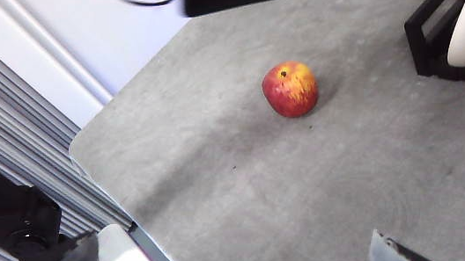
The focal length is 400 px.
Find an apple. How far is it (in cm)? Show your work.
Pixel: (288, 84)
Endpoints: (278, 64), (303, 114)
Size in pixels = √((303 - 278)² + (114 - 64)²) = 56 px
Actual size ≈ 7.8 cm
Distance = focal length · actual size / size in pixels = 400 · 7.8 / 56 = 55.7 cm
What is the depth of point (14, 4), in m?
1.27
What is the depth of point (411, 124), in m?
0.46
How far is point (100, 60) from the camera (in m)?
1.49
